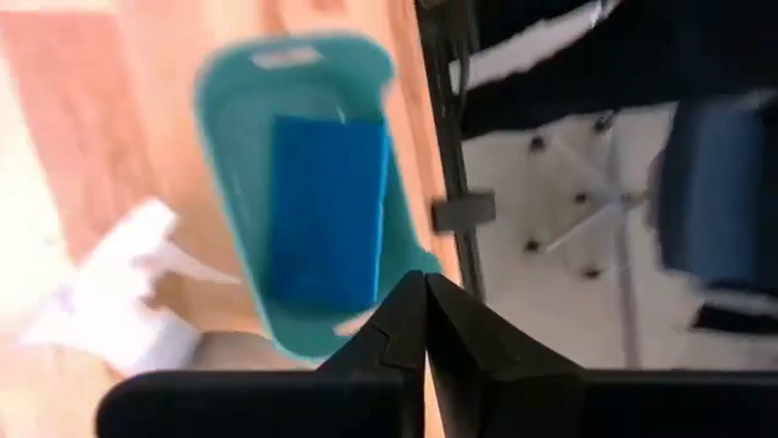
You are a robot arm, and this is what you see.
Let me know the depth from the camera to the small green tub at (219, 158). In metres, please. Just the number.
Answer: 0.222
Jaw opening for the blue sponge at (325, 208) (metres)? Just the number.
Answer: 0.066
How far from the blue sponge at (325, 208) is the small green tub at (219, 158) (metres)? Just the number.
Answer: 0.066
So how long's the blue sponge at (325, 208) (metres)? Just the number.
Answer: 0.110
